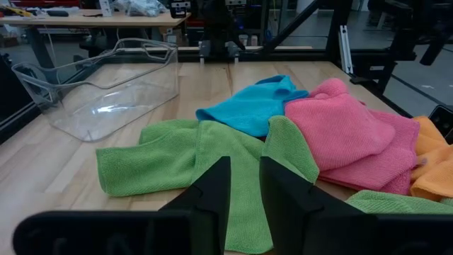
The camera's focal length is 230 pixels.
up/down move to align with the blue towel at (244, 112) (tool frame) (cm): down: 5.8
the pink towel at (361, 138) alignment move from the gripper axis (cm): right: 16.6 / down: 5.9
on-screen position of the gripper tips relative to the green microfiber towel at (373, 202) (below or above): above
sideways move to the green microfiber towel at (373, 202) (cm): right: 13.7
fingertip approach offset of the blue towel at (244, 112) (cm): 30.5
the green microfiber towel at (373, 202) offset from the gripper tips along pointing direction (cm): 9.6
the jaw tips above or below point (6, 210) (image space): above
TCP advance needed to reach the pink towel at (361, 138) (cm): 18.4
